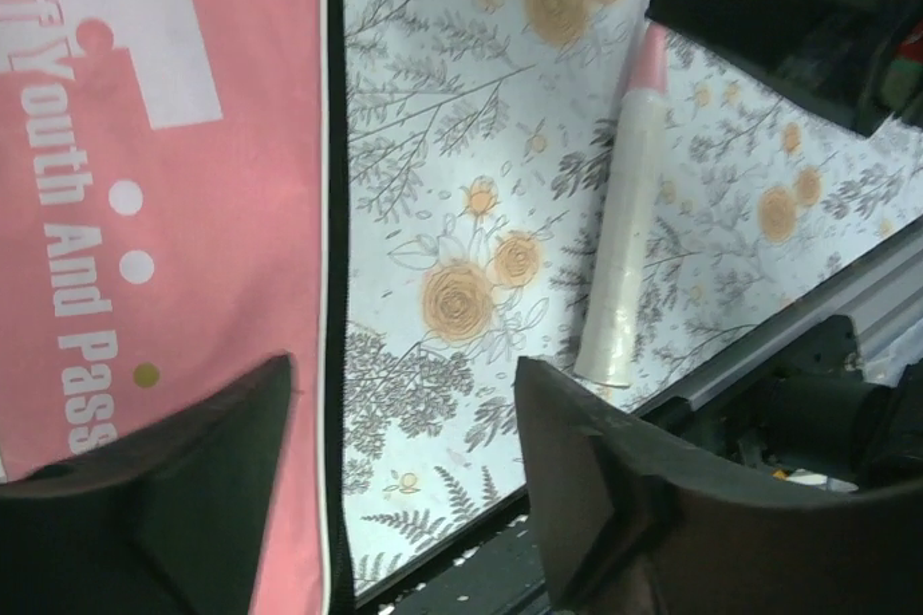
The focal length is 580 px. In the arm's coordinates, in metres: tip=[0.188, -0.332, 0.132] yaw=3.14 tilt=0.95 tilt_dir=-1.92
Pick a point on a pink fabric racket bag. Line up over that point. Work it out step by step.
Pink fabric racket bag: at (87, 106)
Going straight down, the gripper lands at: (310, 347)
Offset right in the image ≈ -0.078 m
Offset up in the image ≈ 0.084 m
Image right, in the arm's axes = (cos(yaw), sin(yaw)) = (cos(3.14), sin(3.14)) = (-1.000, 0.002)
Image up, in the arm's axes = (-sin(yaw), cos(yaw)) = (-0.002, -1.000)
Move = offset right · image right + offset up · image up = -0.078 · (-1.000, 0.002) + 0.084 · (-0.002, -1.000) = (0.078, -0.084) m
Target = tip + move = (0.188, -0.332) + (0.078, -0.084) = (0.266, -0.416) m
Distance to move = √(0.078² + (-0.084)²) = 0.115 m
Lined up already (within 0.02 m)? 0.115 ≥ 0.02, so no
